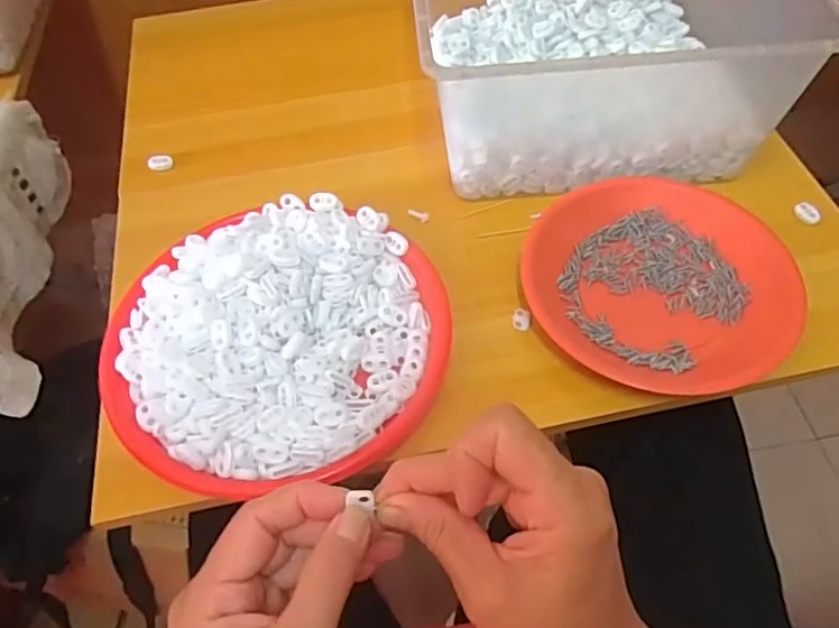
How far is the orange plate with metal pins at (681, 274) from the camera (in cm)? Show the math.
Opposite edges: (522, 287), (805, 287)
Actual size ≈ 21.5 cm
Apparent size = 805 - 522 = 283 px
Focal length ≈ 640 px
Depth = focal length * actual size / apparent size = 640 * 21.5 / 283 = 48.6 cm
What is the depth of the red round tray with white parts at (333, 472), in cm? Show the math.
Opposite edges: (98, 370), (444, 370)
Actual size ≈ 24.8 cm
Apparent size = 444 - 98 = 346 px
Depth = focal length * actual size / apparent size = 640 * 24.8 / 346 = 45.9 cm
